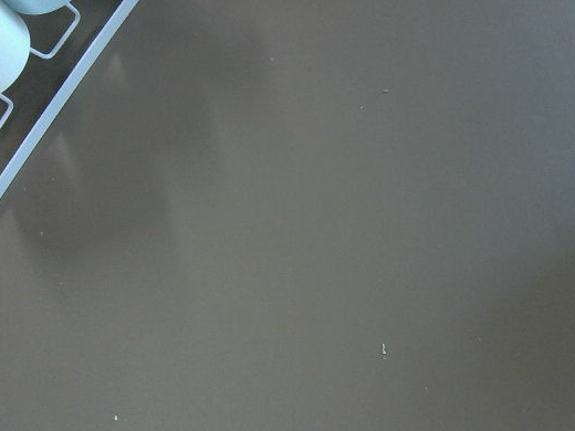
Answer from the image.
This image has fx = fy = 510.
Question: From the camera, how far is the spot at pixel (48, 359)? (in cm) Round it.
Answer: 39 cm

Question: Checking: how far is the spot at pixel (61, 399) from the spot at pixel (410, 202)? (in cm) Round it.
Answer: 30 cm

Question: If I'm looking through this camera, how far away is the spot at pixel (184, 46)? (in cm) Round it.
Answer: 40 cm

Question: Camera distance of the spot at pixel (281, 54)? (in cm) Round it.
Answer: 39 cm

